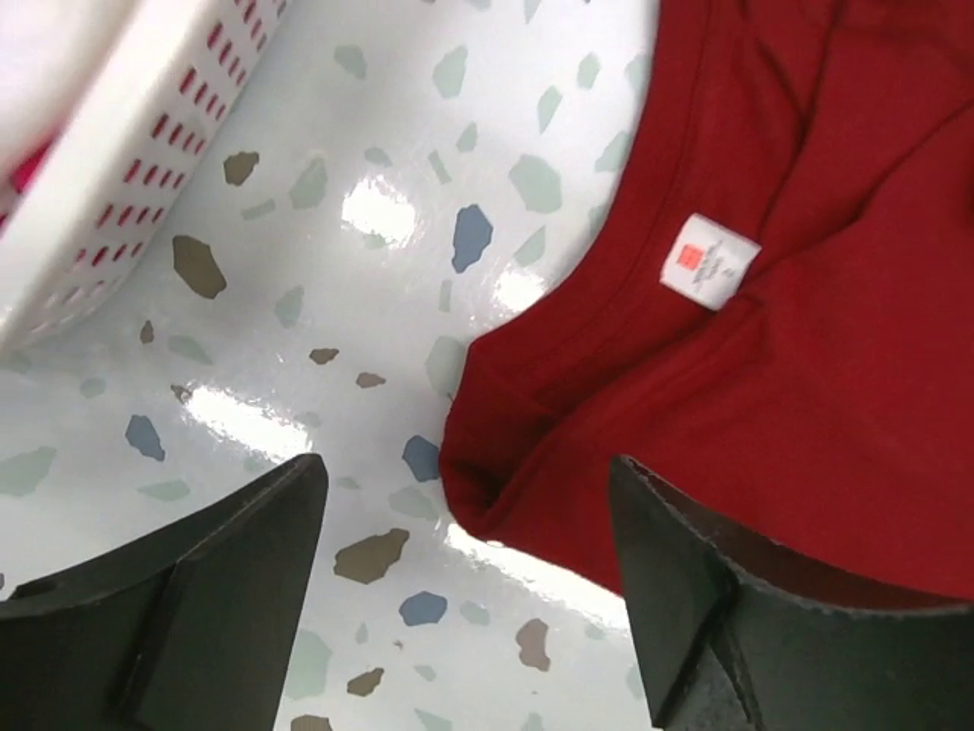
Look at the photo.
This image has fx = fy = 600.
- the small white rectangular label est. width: 2.7 centimetres.
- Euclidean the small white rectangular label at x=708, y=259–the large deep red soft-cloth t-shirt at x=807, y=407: 6.1 centimetres.
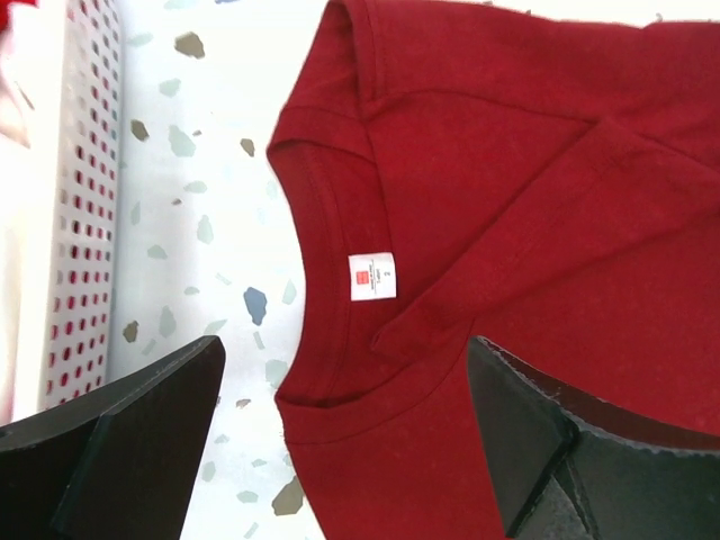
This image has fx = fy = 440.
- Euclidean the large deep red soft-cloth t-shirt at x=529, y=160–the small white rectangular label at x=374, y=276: 10.8 centimetres.
